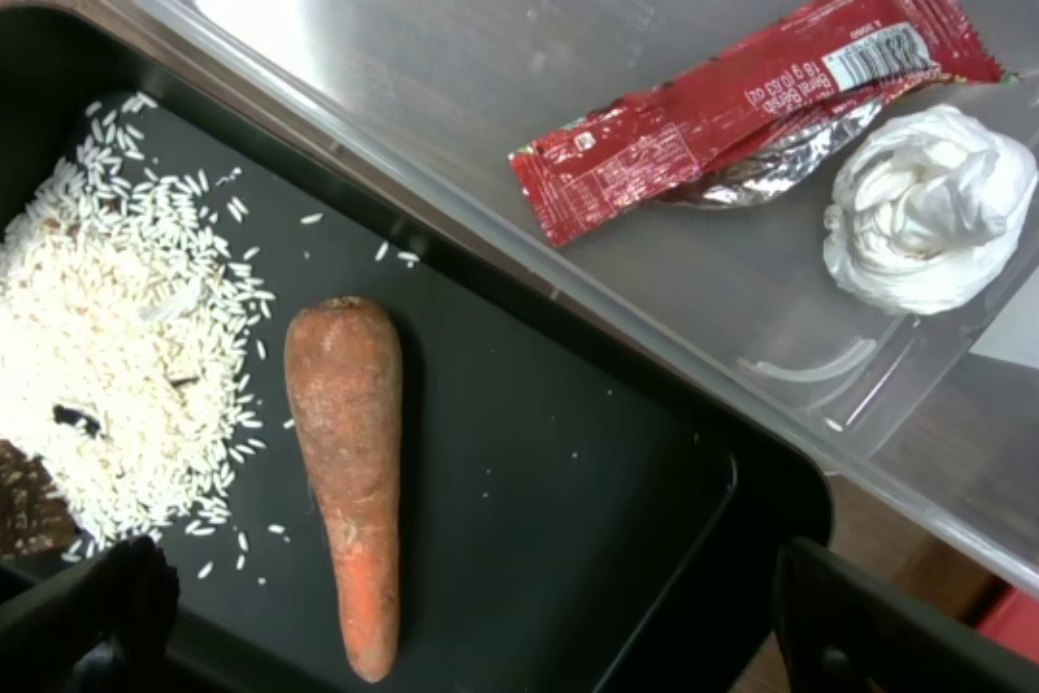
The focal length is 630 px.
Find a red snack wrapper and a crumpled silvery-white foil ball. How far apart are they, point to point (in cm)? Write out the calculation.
Red snack wrapper: pixel (722, 106), depth ≈ 17.5 cm
Crumpled silvery-white foil ball: pixel (930, 208), depth ≈ 15.9 cm
Difference across the image ≈ 5.7 cm
Depth difference = 17.5 - 15.9 = 1.6 cm
Straight-line distance = √(difference across the image² + depth difference²) = √(5.7² + 1.6²) = 5.9 cm
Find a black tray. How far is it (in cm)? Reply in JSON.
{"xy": [587, 501], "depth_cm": 21.5}
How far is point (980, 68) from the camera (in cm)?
17.2
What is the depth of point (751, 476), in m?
0.21
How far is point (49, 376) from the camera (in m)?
0.20
